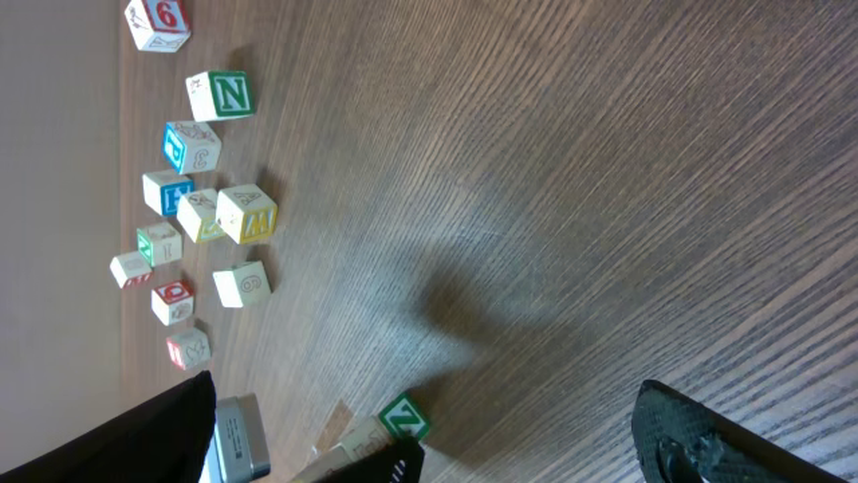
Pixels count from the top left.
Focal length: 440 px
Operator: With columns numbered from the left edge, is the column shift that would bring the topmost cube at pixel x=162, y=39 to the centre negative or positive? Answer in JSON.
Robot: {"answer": "positive"}
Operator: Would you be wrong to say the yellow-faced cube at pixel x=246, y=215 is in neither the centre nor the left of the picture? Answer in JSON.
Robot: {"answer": "yes"}
